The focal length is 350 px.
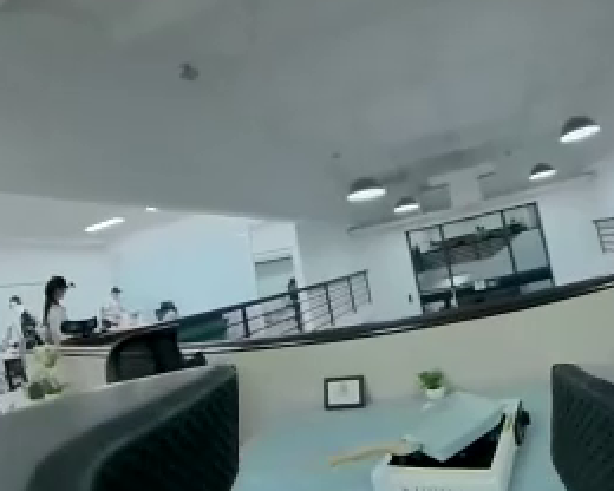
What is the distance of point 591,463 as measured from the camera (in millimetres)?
56

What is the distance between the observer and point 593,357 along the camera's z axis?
916mm

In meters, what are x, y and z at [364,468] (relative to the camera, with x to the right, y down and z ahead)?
(0.119, 0.564, 0.832)

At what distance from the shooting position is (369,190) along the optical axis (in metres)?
4.720

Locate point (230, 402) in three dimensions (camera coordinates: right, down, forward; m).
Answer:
(-0.020, 0.038, 0.088)

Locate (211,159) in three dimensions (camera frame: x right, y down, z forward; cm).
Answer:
(-109.5, -94.3, 400.4)

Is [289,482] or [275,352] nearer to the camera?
[289,482]

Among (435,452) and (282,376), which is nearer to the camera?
(435,452)

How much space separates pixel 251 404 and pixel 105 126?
2.660 m

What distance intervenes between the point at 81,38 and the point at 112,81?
1.484 feet

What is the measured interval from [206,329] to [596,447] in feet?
14.087

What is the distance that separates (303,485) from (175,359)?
71.5cm

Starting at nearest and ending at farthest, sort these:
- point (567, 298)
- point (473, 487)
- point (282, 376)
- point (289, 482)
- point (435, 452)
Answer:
1. point (473, 487)
2. point (435, 452)
3. point (289, 482)
4. point (567, 298)
5. point (282, 376)

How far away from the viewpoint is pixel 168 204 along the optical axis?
139.63 inches

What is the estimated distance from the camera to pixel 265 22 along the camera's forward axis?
2895 mm

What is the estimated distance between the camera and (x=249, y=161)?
14.900 feet

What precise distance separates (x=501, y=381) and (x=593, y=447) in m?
1.229

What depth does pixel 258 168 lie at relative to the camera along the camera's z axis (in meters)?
4.698

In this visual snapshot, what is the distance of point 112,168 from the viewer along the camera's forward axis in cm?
301.9

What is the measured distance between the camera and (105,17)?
260.3cm

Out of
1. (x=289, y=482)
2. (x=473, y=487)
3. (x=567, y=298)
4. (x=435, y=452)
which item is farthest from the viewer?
(x=567, y=298)

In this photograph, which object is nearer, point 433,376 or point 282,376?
point 433,376

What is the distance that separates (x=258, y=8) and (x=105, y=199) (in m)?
2.073
